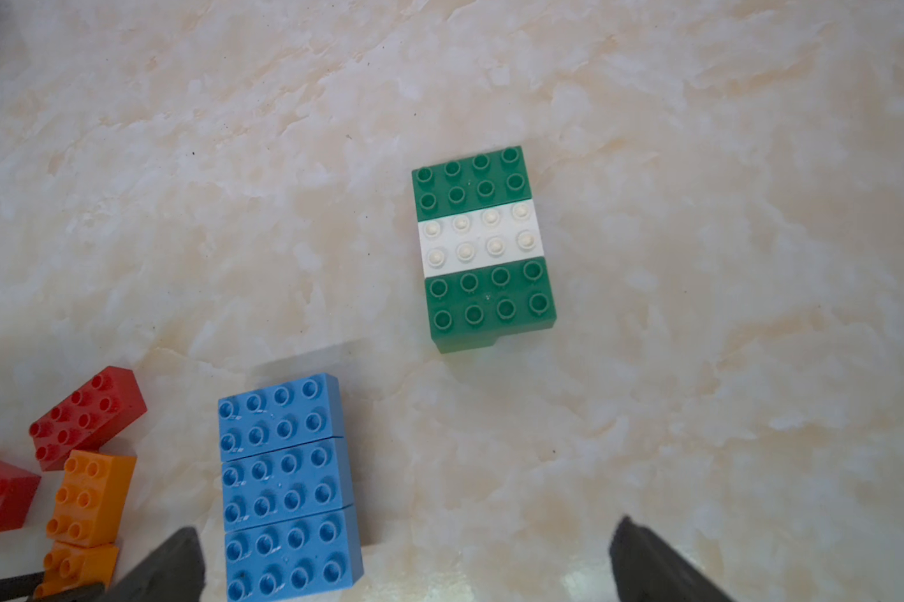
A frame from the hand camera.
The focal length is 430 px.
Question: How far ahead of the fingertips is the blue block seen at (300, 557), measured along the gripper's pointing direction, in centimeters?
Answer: around 7 cm

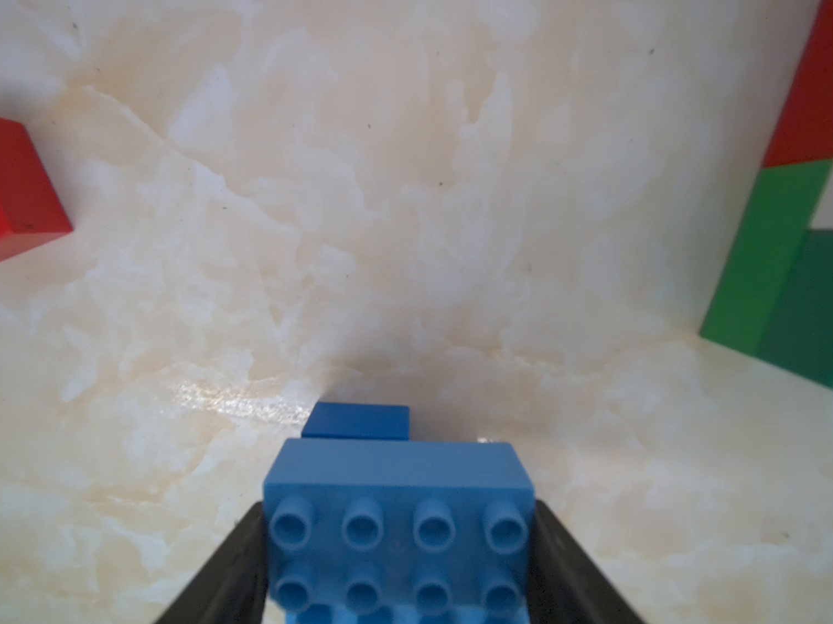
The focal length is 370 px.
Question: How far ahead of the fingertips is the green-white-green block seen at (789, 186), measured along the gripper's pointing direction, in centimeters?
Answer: around 4 cm

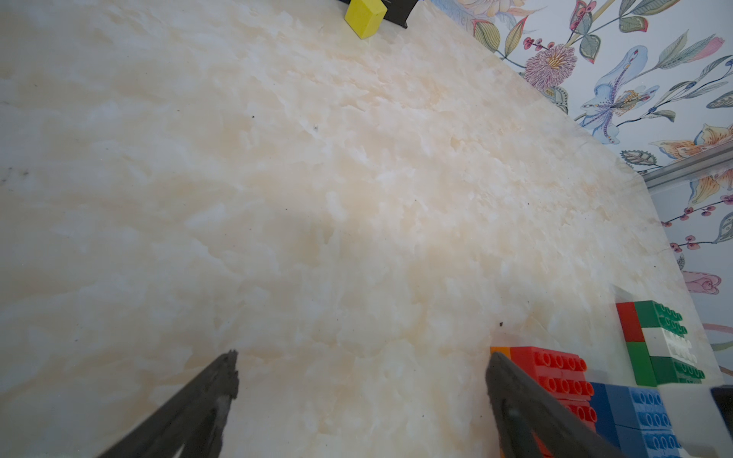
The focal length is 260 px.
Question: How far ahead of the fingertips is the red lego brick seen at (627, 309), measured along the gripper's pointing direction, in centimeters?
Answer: around 20 cm

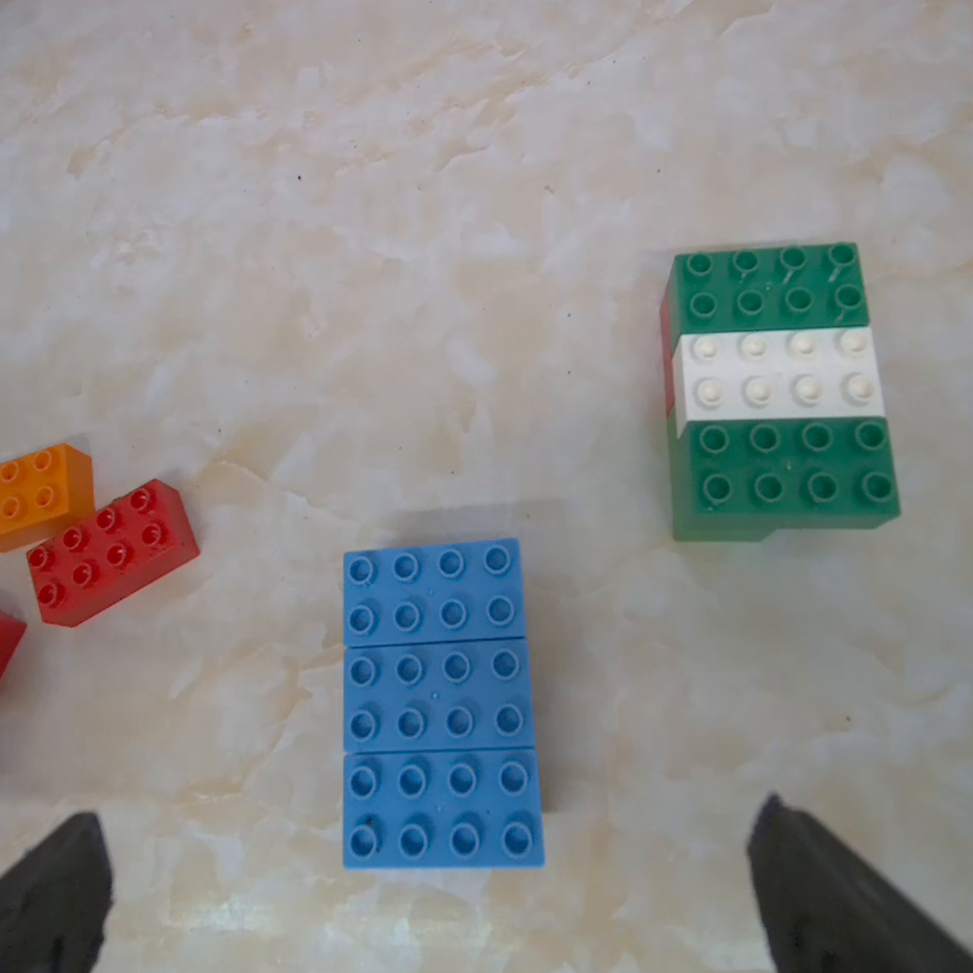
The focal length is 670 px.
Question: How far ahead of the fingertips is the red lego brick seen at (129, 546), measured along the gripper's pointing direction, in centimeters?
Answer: around 18 cm

